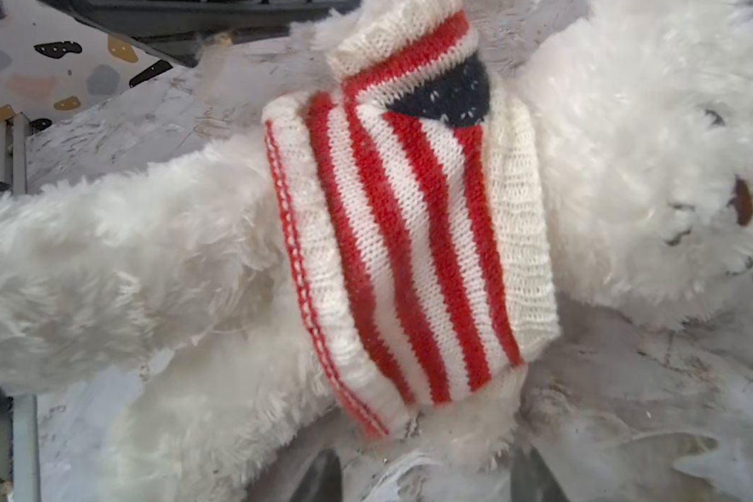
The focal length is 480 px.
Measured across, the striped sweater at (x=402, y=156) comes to 8 centimeters.
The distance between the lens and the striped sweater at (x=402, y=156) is 14 centimeters.
